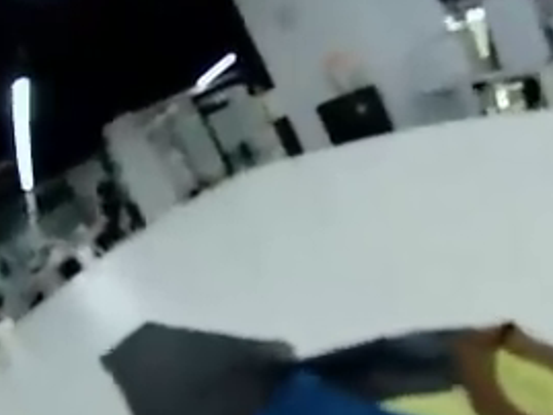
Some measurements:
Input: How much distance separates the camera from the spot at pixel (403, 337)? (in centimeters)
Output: Maybe 25.3 cm.
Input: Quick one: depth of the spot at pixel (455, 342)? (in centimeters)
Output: It's 22.9 cm away.
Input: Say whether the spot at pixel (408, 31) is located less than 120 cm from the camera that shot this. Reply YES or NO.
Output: NO
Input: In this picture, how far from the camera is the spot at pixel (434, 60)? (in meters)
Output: Looks like 2.401 m.
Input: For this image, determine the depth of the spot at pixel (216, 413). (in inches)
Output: Its depth is about 10.7 in.
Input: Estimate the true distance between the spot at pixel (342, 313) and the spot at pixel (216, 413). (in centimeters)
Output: Somewhere around 12.9 cm.
